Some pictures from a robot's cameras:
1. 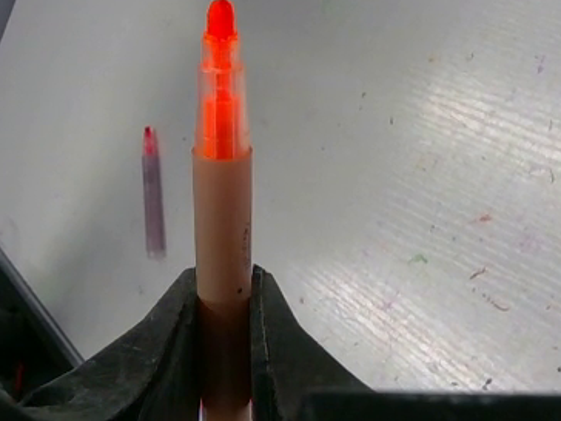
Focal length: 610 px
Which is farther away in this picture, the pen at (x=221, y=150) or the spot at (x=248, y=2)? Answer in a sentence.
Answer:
Ranking the pen at (x=221, y=150) and the spot at (x=248, y=2) by depth, the farther comes out as the spot at (x=248, y=2).
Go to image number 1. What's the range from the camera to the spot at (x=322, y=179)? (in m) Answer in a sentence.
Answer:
The depth of the spot at (x=322, y=179) is 0.367 m.
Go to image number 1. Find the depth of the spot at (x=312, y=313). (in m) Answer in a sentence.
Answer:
The estimated depth of the spot at (x=312, y=313) from the camera is 0.357 m.
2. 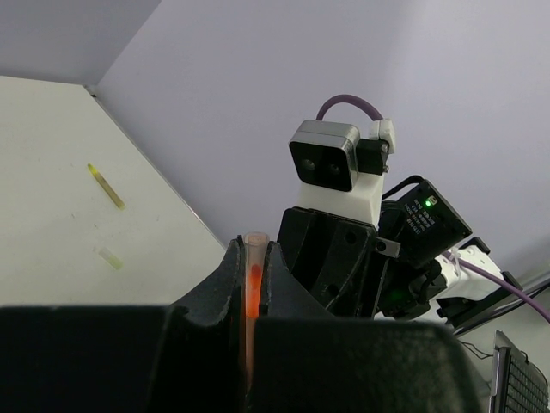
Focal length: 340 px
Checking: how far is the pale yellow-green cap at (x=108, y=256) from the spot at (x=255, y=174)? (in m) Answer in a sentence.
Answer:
The Euclidean distance from the pale yellow-green cap at (x=108, y=256) to the spot at (x=255, y=174) measures 0.393 m.
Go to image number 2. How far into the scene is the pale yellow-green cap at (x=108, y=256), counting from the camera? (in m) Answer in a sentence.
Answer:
The estimated depth of the pale yellow-green cap at (x=108, y=256) from the camera is 0.529 m.
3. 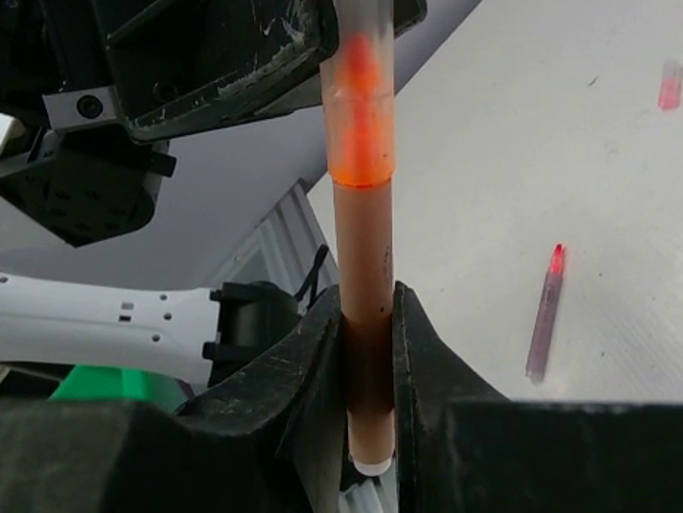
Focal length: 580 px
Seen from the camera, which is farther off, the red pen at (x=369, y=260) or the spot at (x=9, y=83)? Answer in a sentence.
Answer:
When the red pen at (x=369, y=260) and the spot at (x=9, y=83) are compared by camera distance, the farther is the spot at (x=9, y=83).
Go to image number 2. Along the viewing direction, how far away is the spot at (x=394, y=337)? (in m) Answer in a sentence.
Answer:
The z-distance from the camera to the spot at (x=394, y=337) is 0.034 m.
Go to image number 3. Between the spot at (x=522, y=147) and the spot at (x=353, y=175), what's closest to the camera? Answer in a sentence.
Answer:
Between the spot at (x=522, y=147) and the spot at (x=353, y=175), the one closer to the camera is the spot at (x=353, y=175).
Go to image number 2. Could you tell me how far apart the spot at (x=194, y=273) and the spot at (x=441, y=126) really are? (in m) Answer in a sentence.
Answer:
The real-world distance between the spot at (x=194, y=273) and the spot at (x=441, y=126) is approximately 0.596 m.
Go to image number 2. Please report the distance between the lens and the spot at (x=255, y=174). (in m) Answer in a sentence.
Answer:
The spot at (x=255, y=174) has a depth from the camera of 0.815 m.
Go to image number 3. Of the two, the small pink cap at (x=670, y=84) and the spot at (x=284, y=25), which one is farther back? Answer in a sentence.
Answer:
Between the small pink cap at (x=670, y=84) and the spot at (x=284, y=25), the one lying at greater depth is the small pink cap at (x=670, y=84).
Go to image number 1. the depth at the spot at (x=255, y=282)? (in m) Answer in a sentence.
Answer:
The spot at (x=255, y=282) lies at roughly 0.133 m from the camera.
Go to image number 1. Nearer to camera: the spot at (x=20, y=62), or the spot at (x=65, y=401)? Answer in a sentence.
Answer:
Of the two, the spot at (x=20, y=62) and the spot at (x=65, y=401), the one nearest the camera is the spot at (x=65, y=401).
